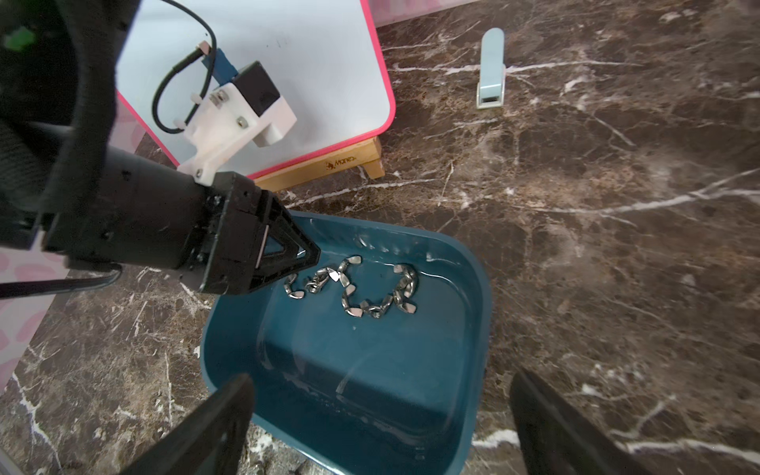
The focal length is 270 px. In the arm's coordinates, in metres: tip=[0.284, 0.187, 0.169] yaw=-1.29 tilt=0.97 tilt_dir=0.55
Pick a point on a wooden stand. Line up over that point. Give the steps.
Wooden stand: at (360, 154)
Going straight down, the gripper lands at: (443, 385)
Offset right in the picture: about -0.056 m
Offset up in the picture: about 0.200 m
Picture right, in the arm's axes = (cos(yaw), sin(yaw)) = (cos(-1.29), sin(-1.29)) = (0.277, -0.961)
Picture up, in the arm's axes = (-sin(yaw), cos(yaw)) = (0.961, 0.277)
Move = offset right * picture right + offset up * picture up = -0.056 * (0.277, -0.961) + 0.200 * (0.961, 0.277) = (0.177, 0.109) m
Goal = tip + move = (0.284, 0.187) + (0.177, 0.109) = (0.461, 0.296) m
Length of the move = sqrt(0.177^2 + 0.109^2) = 0.208 m
Lined up already (within 0.02 m)? 0.208 >= 0.02, so no
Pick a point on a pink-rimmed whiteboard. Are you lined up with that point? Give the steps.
Pink-rimmed whiteboard: at (312, 42)
Going straight down, the gripper lands at: (443, 385)
Offset right in the picture: about -0.068 m
Offset up in the picture: about 0.258 m
Picture right, in the arm's axes = (cos(yaw), sin(yaw)) = (cos(-1.29), sin(-1.29)) = (0.277, -0.961)
Picture up, in the arm's axes = (-sin(yaw), cos(yaw)) = (0.961, 0.277)
Move = offset right * picture right + offset up * picture up = -0.068 * (0.277, -0.961) + 0.258 * (0.961, 0.277) = (0.229, 0.137) m
Goal = tip + move = (0.284, 0.187) + (0.229, 0.137) = (0.513, 0.324) m
Length of the move = sqrt(0.229^2 + 0.137^2) = 0.267 m
Lined up (within 0.02 m)? 0.267 >= 0.02, so no
